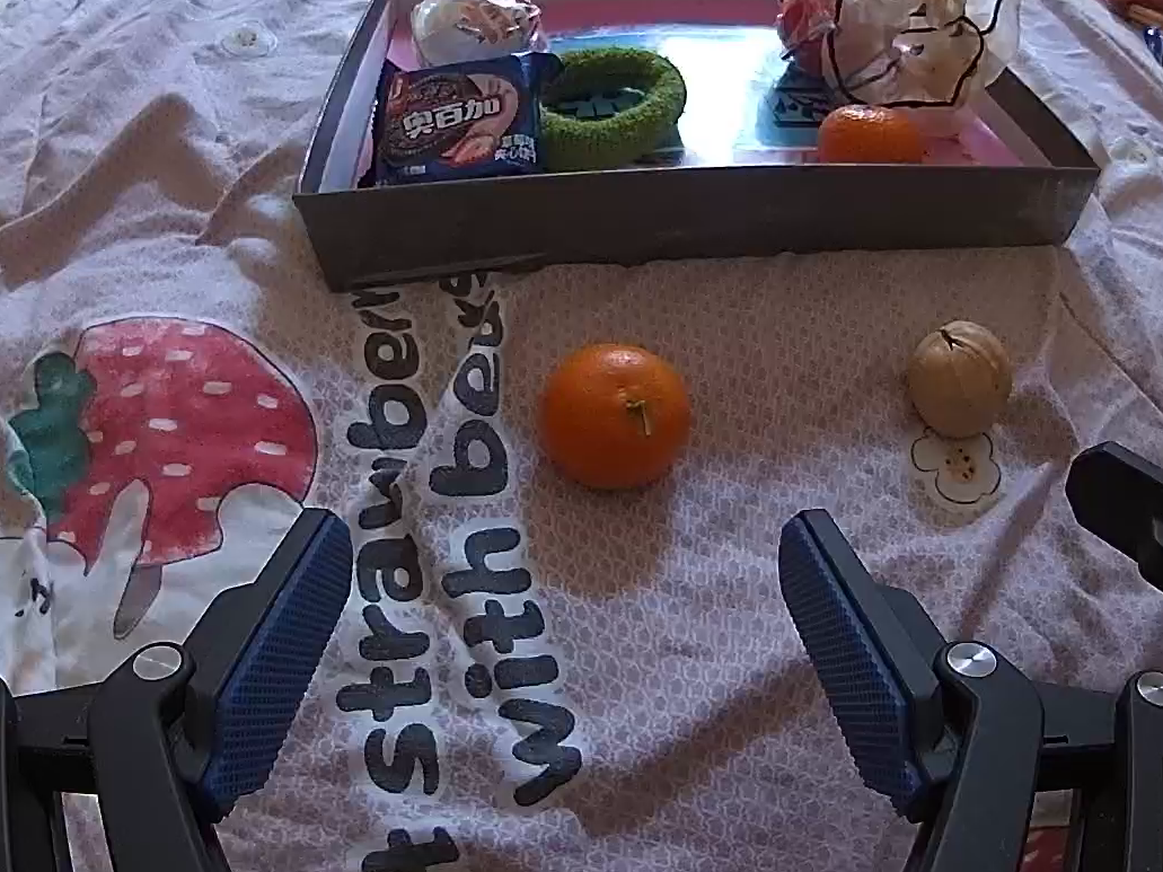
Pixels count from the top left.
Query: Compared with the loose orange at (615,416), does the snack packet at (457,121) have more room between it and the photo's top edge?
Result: no
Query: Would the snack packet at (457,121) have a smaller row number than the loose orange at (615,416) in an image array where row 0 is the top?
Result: yes
